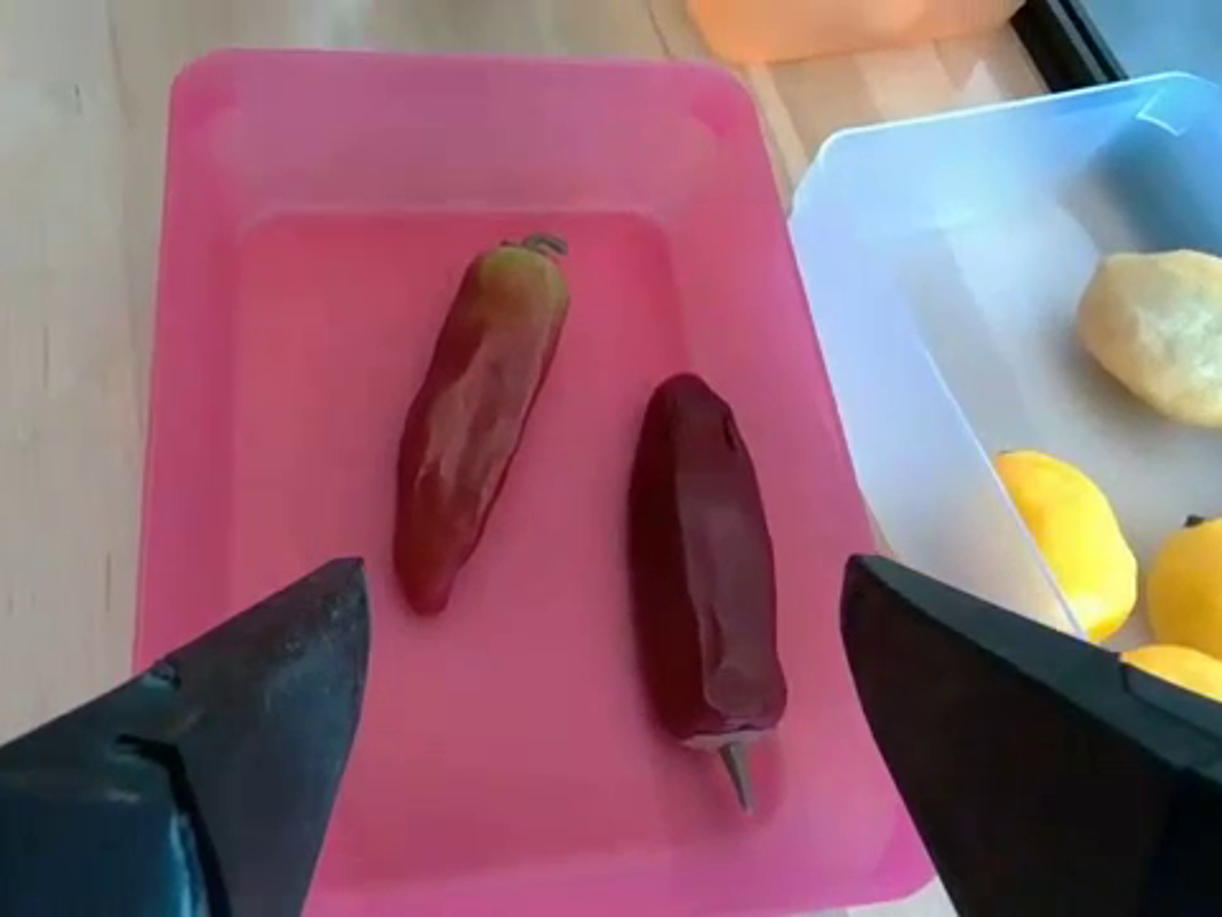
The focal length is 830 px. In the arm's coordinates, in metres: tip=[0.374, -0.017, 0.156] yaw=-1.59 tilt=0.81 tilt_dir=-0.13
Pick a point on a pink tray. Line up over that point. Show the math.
Pink tray: pixel (365, 164)
Spot straight below the gripper: (500, 738)
Offset right in the image ≈ -0.055 m
Offset up in the image ≈ 0.190 m
Image right, in the arm's axes = (cos(yaw), sin(yaw)) = (cos(-1.59), sin(-1.59)) = (-0.019, -1.000)
Image up, in the arm's axes = (-sin(yaw), cos(yaw)) = (1.000, -0.019)
Move = offset right × image right + offset up × image up = -0.055 × (-0.019, -1.000) + 0.190 × (1.000, -0.019) = (0.191, 0.051) m
New position = tip + move = (0.374, -0.017) + (0.191, 0.051) = (0.565, 0.034) m
Distance to move = √(0.191² + 0.051²) = 0.198 m
Lined up before the move (within 0.02 m)? 0.198 ≥ 0.02, so no
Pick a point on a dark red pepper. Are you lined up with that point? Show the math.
Dark red pepper: pixel (507, 314)
Spot straight below the gripper: (500, 738)
Offset right in the image ≈ -0.003 m
Offset up in the image ≈ 0.125 m
Image right, in the arm's axes = (cos(yaw), sin(yaw)) = (cos(-1.59), sin(-1.59)) = (-0.019, -1.000)
Image up, in the arm's axes = (-sin(yaw), cos(yaw)) = (1.000, -0.019)
Move = offset right × image right + offset up × image up = -0.003 × (-0.019, -1.000) + 0.125 × (1.000, -0.019) = (0.125, 0.001) m
New position = tip + move = (0.374, -0.017) + (0.125, 0.001) = (0.499, -0.016) m
Distance to move = √(0.125² + 0.001²) = 0.125 m
Lined up (within 0.02 m)? 0.125 ≥ 0.02, so no
